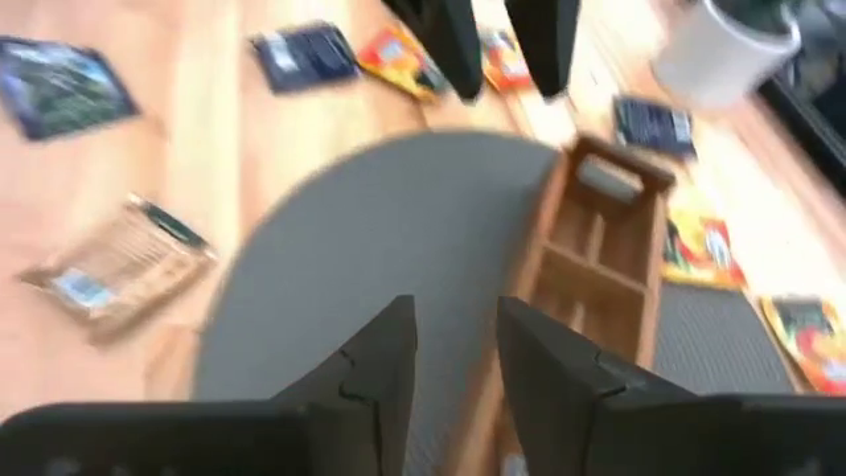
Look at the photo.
(1) What's the distance between the gripper's fingertips and the beige tea bag @ <113, 277>? I need it in m.
Solution: about 0.209 metres
